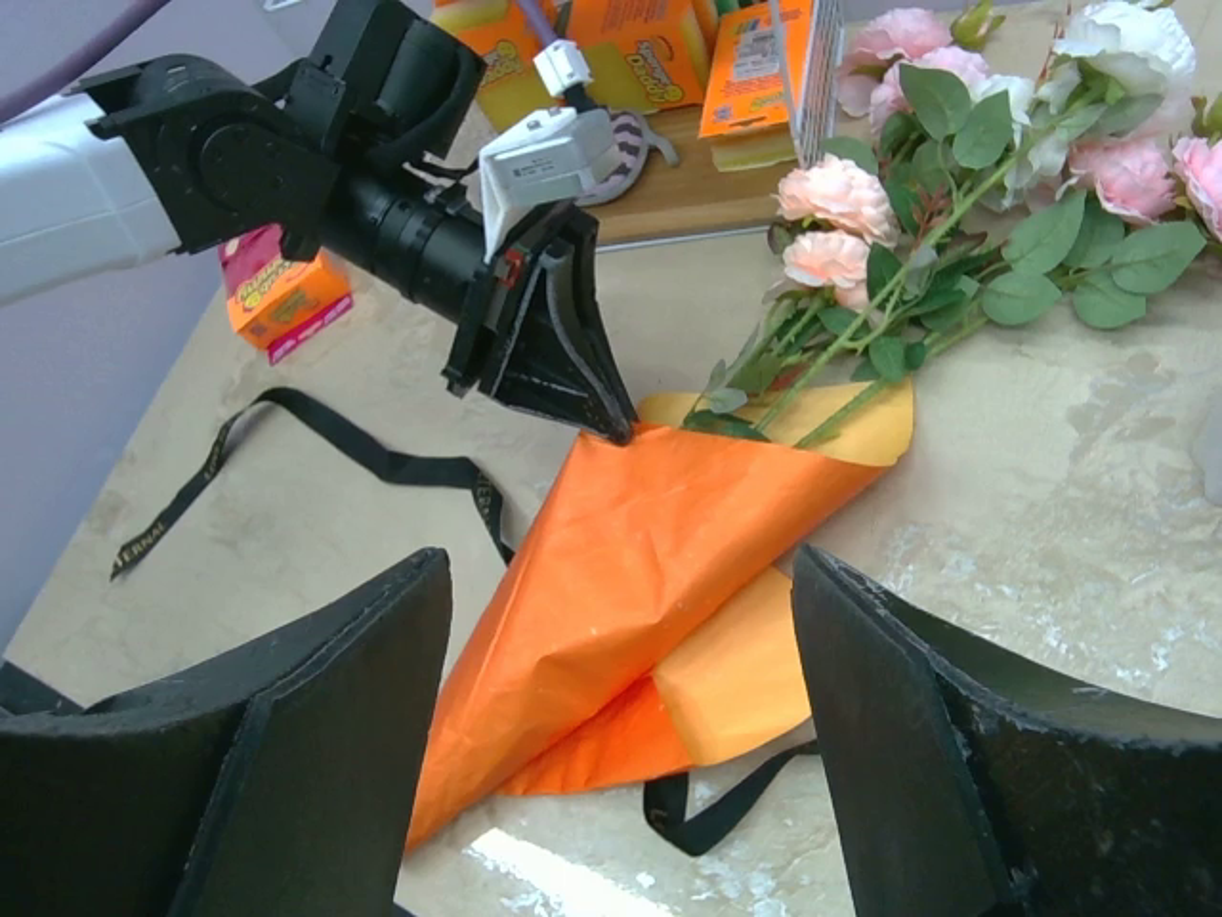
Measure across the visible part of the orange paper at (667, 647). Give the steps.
Actual size ≈ 17.2 cm
Edge pixels: (612, 445), (699, 762)
Apparent size = √((699 − 612)² + (762 − 445)²) = 329 px
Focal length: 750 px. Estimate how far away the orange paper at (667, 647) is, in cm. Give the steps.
Depth = focal length × actual size / apparent size = 750 × 17.2 / 329 = 39.2 cm
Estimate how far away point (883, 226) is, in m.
0.436
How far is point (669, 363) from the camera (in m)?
0.523
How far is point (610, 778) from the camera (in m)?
0.393
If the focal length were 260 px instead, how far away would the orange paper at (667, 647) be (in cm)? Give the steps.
Depth = focal length × actual size / apparent size = 260 × 17.2 / 329 = 13.6 cm
